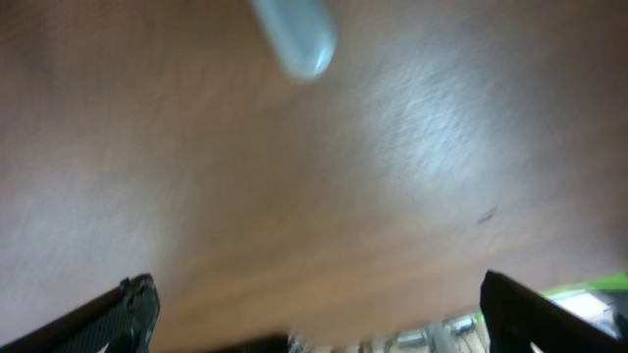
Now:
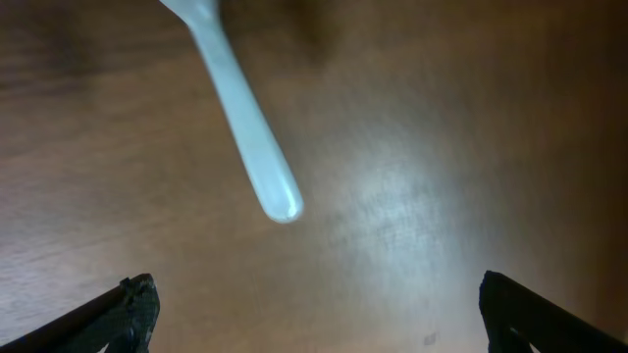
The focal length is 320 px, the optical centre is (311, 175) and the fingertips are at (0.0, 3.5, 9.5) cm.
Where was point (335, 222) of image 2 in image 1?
[373, 73]
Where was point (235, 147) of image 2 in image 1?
out of view
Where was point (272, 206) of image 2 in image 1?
[296, 63]
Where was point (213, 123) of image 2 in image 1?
out of view
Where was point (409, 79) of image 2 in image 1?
out of view
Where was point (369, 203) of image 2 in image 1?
[413, 48]
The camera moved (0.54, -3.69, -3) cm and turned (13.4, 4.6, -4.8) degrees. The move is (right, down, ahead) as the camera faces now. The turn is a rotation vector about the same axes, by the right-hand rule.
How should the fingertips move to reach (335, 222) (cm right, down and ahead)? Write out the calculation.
In image 1: (373, 73)
Lens distortion: small
Corrected for the turn = (373, 73) rotated by (-13.4, -4.6, 4.8) degrees = (349, 156)
Shift in y = 156 − 222 = -66 px
Pixels from centre = 156 − 175 = -19 px
Depth = (focal length × move down − pixels from centre × move ahead) ÷ shift = (320 × (-3.69) − (-19) × (-3)) ÷ (-66) = (-1180.8 − 57) ÷ (-66) = -1237.8 ÷ (-66) = 18.8 cm
Right of the camera = (x − centre x) × depth ÷ focal length = (335 − 311) × 18.8 ÷ 320 = 1.4 cm
Down from the camera = (y − centre y) × depth ÷ focal length = (222 − 175) × 18.8 ÷ 320 = 2.8 cm
Offset = (right, down, depth) − fingertips = (1.4, 2.8, 18.8) − (0.0, 3.5, 9.5) = (1.4, -0.7, 9.3) cm
Would the fingertips close on that exact spot? no
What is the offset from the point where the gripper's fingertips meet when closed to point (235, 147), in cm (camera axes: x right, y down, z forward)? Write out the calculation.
In image 1: out of view, so can't triangulate
Depth ≈ 15.8 cm
Right of the camera = (x − centre x) × depth ÷ focal length = (235 − 311) × 15.8 ÷ 320 = -3.8 cm
Down from the camera = (y − centre y) × depth ÷ focal length = (147 − 175) × 15.8 ÷ 320 = -1.4 cm
Offset = (right, down, depth) − fingertips = (-3.8, -1.4, 15.8) − (0.0, 3.5, 9.5) = (-3.8, -4.9, 6.3) cm
Would the fingertips close on that exact spot? no
